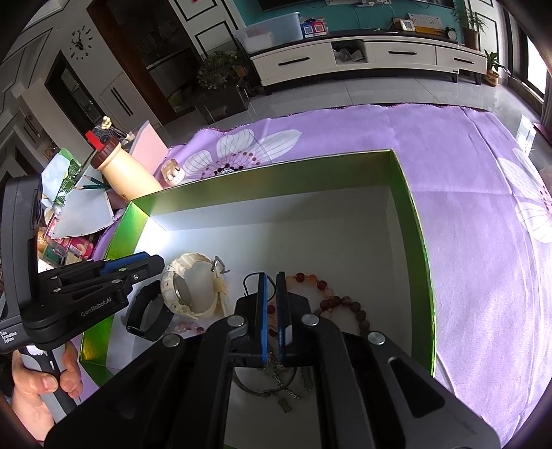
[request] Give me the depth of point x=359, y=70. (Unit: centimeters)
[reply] Around 118.6 centimeters
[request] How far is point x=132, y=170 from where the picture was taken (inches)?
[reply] Around 11.1 inches
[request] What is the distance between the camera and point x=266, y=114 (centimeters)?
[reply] Around 132.8 centimeters
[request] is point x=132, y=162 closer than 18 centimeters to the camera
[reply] No
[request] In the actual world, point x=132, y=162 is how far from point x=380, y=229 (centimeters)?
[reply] Around 35.7 centimeters
